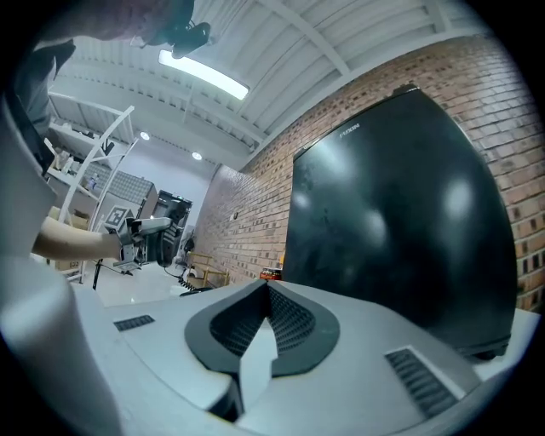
Determine whether pixel (x=233, y=272) is positioned farther from the camera than pixel (x=214, y=226). Reply YES or NO.
Answer:
NO
Determine whether pixel (x=215, y=116) is positioned farther from the camera than pixel (x=170, y=187). Reply YES or NO.
Answer:
NO
Determine whether pixel (x=269, y=250) is positioned farther from the camera than pixel (x=233, y=267). Reply YES or NO.
Answer:
NO
How far is pixel (x=233, y=272) away from pixel (x=269, y=250), in m? Round it. Tell me briefly.
Answer:
The distance is about 0.54 metres.
i need the depth for pixel (x=369, y=131)
(Unit: m) Round it. Tell me briefly.
Answer:
About 0.19 metres.
For the log: distance between pixel (x=233, y=267) and pixel (x=369, y=131), in m? Round it. Tell me briefly.
Answer:
roughly 1.35 metres
